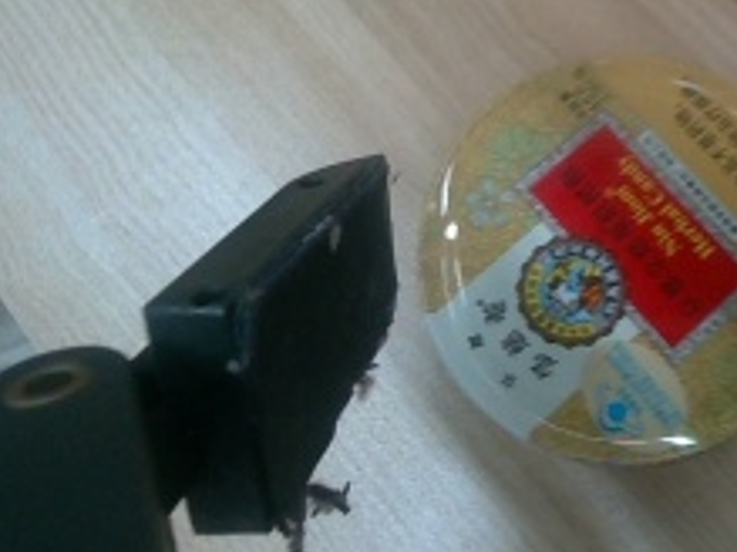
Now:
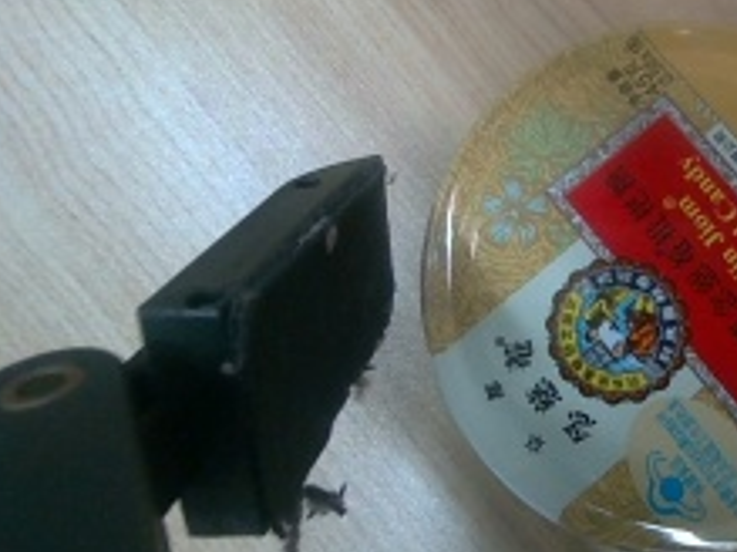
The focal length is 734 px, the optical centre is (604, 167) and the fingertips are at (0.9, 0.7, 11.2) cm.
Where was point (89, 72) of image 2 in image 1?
[140, 114]
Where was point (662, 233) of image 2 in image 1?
[605, 215]
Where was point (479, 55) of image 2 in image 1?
[459, 88]
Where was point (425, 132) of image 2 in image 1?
[417, 151]
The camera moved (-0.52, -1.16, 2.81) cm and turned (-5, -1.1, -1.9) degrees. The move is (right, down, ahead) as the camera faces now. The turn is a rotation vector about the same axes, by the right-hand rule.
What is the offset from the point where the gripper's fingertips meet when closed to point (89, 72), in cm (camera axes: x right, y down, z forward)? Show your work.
In image 1: (140, 114)
Lens distortion: small
Without the rotation = (140, 114) rotated by (5, 1.1, 1.9) degrees = (158, 35)
Parallax in x = 158 - 89 = 69 px
Pixels from centre = 158 - 604 = -446 px
Depth = (focal length * move right - pixels from centre * move ahead) / parallax = (734 * (-0.52) - (-446) * 2.81) / 69 = (-381.68 - (-1253.26)) / 69 = 871.58 / 69 = 12.6 cm
Right of the camera = (x - centre x) * depth / focal length = (89 - 604) * 12.6 / 734 = -8.8 cm
Down from the camera = (y - centre y) * depth / focal length = (72 - 167) * 12.6 / 734 = -1.6 cm
From the fingertips = (right, down, depth) - fingertips = (-8.8, -1.6, 12.6) - (0.9, 0.7, 11.2) = (-9.7, -2.3, 1.4) cm
Would closing now pinch that exact spot? no
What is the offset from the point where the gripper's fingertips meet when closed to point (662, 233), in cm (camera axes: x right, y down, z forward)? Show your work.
In image 1: (605, 215)
Lens distortion: small
Without the rotation = (605, 215) rotated by (5, 1.1, 1.9) degrees = (619, 151)
Parallax in y = 151 - 233 = -82 px
Pixels from centre = 151 - 167 = -16 px
Depth = (focal length * move down - pixels from centre * move ahead) / parallax = (734 * (-1.16) - (-16) * 2.81) / (-82) = (-851.44 - (-44.96)) / (-82) = -806.48 / (-82) = 9.8 cm
Right of the camera = (x - centre x) * depth / focal length = (662 - 604) * 9.8 / 734 = 0.8 cm
Down from the camera = (y - centre y) * depth / focal length = (233 - 167) * 9.8 / 734 = 0.9 cm
From the fingertips = (right, down, depth) - fingertips = (0.8, 0.9, 9.8) - (0.9, 0.7, 11.2) = (-0.1, 0.2, -1.4) cm
Would closing now pinch that exact spot? yes
